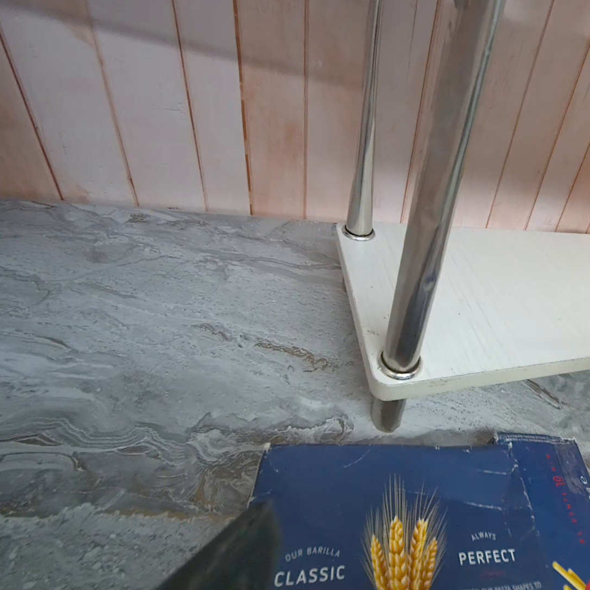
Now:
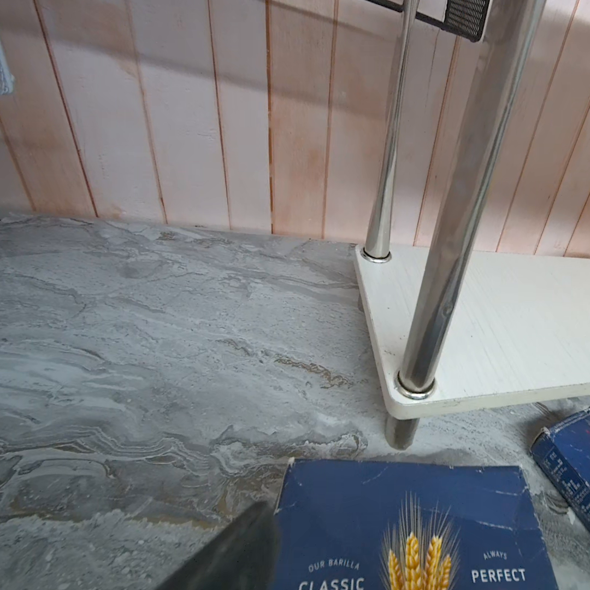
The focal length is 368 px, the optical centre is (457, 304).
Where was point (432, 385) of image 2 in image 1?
[417, 364]
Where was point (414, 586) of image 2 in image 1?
[398, 571]
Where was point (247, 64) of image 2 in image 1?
[214, 31]
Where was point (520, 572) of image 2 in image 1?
[510, 552]
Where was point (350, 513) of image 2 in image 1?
[331, 499]
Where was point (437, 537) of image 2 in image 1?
[422, 520]
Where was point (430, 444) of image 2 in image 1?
[418, 425]
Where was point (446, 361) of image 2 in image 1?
[432, 339]
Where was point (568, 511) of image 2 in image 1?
hidden
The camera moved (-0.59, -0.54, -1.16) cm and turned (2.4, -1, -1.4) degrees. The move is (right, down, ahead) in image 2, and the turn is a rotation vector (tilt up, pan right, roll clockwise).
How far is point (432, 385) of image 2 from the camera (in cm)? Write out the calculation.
In image 1: (417, 364)
Lens distortion: small
Corrected for the turn = (417, 364) rotated by (-2.4, 1, 1.4) degrees = (422, 379)
Disparity in x = 422 - 432 = -10 px
Pixels from centre = 422 - 457 = -35 px
Depth = (focal length · move right - pixels from centre · move ahead) / disparity = (368 · (-0.59) - (-35) · (-1.16)) / (-10) = (-217.12 - 40.6) / (-10) = -257.72 / (-10) = 25.8 cm
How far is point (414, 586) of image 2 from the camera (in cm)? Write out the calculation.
In image 1: (398, 571)
Lens distortion: small, but non-square pixels can throw off triangulation
Depth ≈ 16.5 cm
